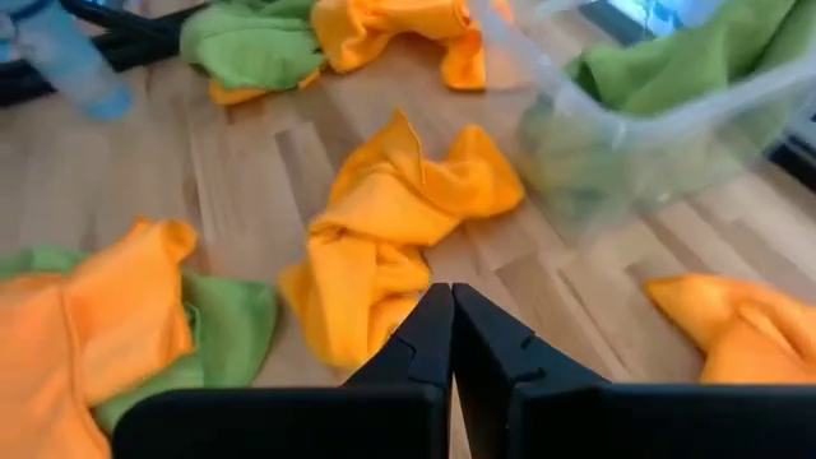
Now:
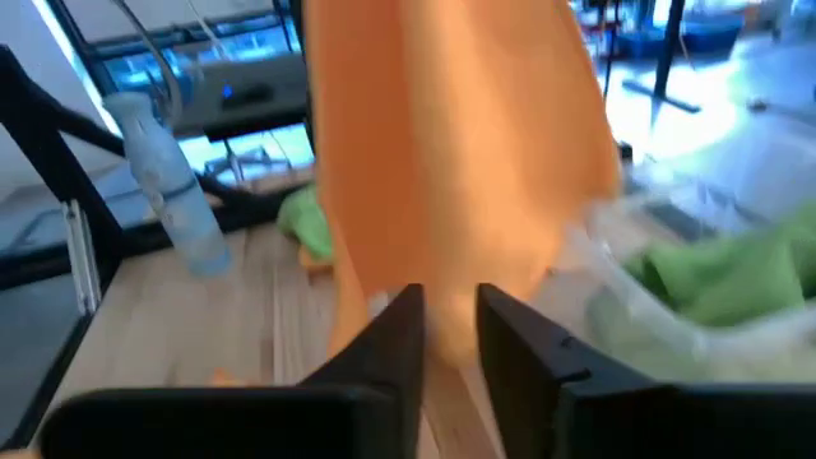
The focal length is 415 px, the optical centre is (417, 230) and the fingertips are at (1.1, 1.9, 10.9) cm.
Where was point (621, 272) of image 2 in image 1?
[553, 71]
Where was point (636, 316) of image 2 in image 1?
[561, 111]
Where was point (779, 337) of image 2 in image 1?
[698, 117]
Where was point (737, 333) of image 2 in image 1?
[659, 118]
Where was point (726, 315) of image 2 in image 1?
[653, 108]
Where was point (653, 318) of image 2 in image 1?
[578, 112]
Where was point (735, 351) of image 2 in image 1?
[654, 133]
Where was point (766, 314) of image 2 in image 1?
[691, 98]
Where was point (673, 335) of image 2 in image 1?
[597, 127]
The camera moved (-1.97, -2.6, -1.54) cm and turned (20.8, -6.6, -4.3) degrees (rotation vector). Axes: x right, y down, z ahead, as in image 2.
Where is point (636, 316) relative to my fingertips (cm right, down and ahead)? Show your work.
In image 1: (561, 111)
Lens distortion: small
With the camera's turn undone = (561, 111) rotated by (-20.8, 6.6, 4.3) degrees = (615, 276)
Disparity in y = 276 − 316 = -40 px
Pixels from centre = 276 − 230 = 46 px
Depth = (focal length × move down − pixels from centre × move ahead) / disparity = (415 × (-2.6) − 46 × (-1.54)) / (-40) = (-1079 − (-70.84)) / (-40) = -1008.16 / (-40) = 25.2 cm
Right of the camera ≈ 13.5 cm
Down from the camera ≈ 5.3 cm
Offset = (right, down, depth) − fingertips = (13.5, 5.3, 25.2) − (1.1, 1.9, 10.9) = (12.4, 3.4, 14.3) cm
Would closing now pinch that exact spot? no
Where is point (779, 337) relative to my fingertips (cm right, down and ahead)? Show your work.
In image 1: (698, 117)
Lens distortion: small
With the camera's turn undone = (698, 117) rotated by (-20.8, 6.6, 4.3) degrees = (769, 292)
Disparity in y = 292 − 337 = -45 px
Pixels from centre = 292 − 230 = 62 px
Depth = (focal length × move down − pixels from centre × move ahead) / disparity = (415 × (-2.6) − 62 × (-1.54)) / (-45) = (-1079 − (-95.48)) / (-45) = -983.52 / (-45) = 21.9 cm
Right of the camera ≈ 19.4 cm
Down from the camera ≈ 5.7 cm
Offset = (right, down, depth) − fingertips = (19.4, 5.7, 21.9) − (1.1, 1.9, 10.9) = (18.3, 3.8, 11.0) cm
Would closing now pinch that exact spot? no
